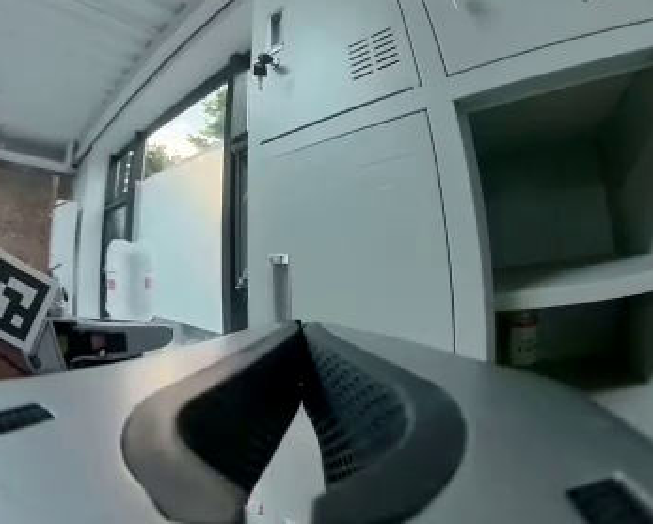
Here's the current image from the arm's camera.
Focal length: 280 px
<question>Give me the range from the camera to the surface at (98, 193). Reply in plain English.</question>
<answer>The distance from the camera to the surface at (98, 193) is 116.1 in.</answer>
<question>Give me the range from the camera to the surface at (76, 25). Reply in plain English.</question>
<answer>The distance from the camera to the surface at (76, 25) is 45.4 in.</answer>
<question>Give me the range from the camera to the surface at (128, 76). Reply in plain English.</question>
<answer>The distance from the camera to the surface at (128, 76) is 72.2 in.</answer>
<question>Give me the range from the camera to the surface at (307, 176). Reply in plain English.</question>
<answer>The distance from the camera to the surface at (307, 176) is 14.5 in.</answer>
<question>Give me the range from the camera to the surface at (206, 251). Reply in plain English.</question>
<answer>The distance from the camera to the surface at (206, 251) is 71.9 in.</answer>
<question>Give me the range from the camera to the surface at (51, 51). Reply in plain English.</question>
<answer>The distance from the camera to the surface at (51, 51) is 51.7 in.</answer>
